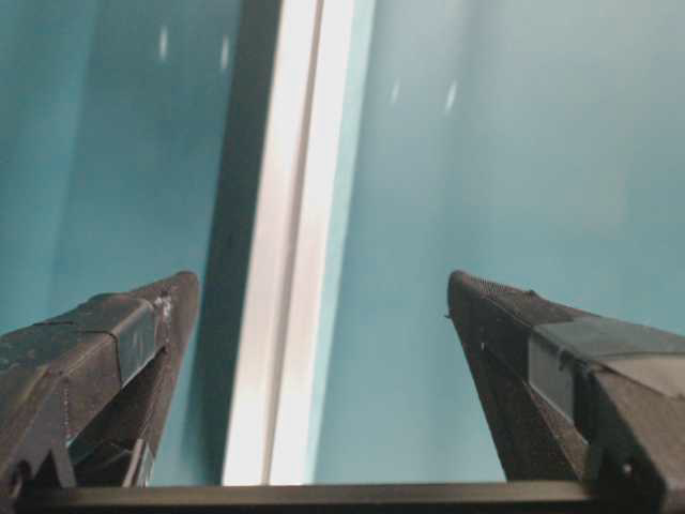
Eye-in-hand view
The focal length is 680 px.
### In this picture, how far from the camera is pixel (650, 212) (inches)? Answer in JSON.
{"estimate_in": 14.2}

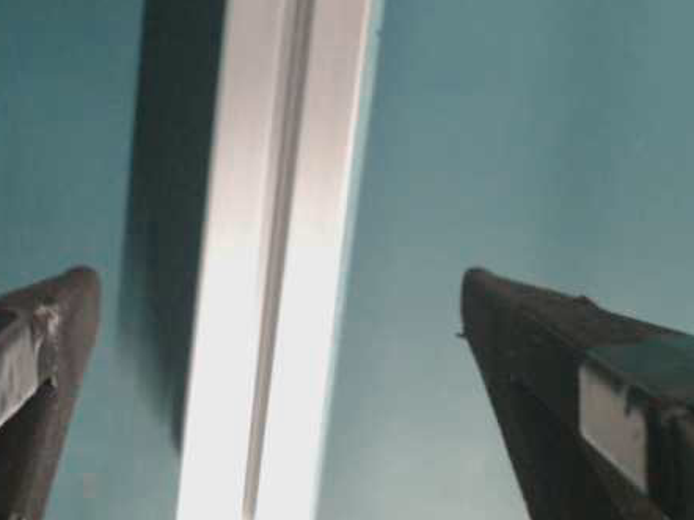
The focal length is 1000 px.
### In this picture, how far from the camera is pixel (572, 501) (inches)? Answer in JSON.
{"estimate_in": 5.1}

